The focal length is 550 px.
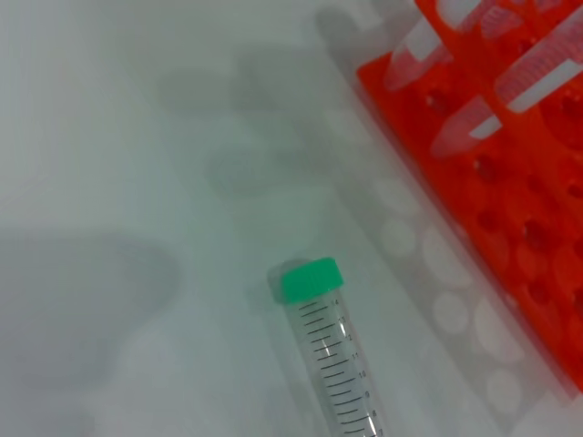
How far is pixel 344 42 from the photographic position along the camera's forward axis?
0.242m

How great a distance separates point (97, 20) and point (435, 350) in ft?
0.566

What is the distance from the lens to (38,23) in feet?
0.625

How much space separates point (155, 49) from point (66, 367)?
0.380 ft

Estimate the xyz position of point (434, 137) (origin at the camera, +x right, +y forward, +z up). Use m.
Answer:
(0.061, 0.231, 0.035)

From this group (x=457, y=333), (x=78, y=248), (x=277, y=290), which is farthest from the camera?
(x=457, y=333)

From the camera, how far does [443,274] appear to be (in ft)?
0.725

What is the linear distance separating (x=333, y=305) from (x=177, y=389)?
2.18 inches

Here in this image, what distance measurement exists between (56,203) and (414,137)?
0.139m

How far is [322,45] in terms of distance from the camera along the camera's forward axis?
23.7 cm

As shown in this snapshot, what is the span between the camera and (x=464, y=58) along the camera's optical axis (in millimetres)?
191

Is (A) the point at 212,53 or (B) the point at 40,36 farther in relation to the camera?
(A) the point at 212,53

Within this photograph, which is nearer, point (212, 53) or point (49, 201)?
point (49, 201)

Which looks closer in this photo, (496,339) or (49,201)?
(49,201)

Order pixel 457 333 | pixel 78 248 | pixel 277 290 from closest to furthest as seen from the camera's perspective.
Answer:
pixel 78 248
pixel 277 290
pixel 457 333

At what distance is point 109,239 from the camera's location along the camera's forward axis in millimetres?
175

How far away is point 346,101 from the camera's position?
23.2 cm

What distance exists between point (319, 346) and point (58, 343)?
0.080 m

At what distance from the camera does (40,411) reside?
0.498ft

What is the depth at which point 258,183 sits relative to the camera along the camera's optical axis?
0.203 meters

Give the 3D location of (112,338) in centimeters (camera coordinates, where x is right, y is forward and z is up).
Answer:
(-5.1, 16.5, -3.5)

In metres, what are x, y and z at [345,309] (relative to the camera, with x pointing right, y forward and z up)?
(0.020, 0.186, -0.030)

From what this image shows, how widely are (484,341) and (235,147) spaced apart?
0.122 meters
